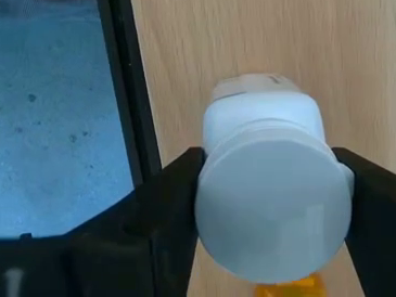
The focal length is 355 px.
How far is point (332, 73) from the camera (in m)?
0.16
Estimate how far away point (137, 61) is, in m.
0.16
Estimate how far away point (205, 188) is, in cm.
8.3
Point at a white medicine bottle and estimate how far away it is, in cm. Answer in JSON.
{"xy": [261, 114], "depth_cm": 9.9}
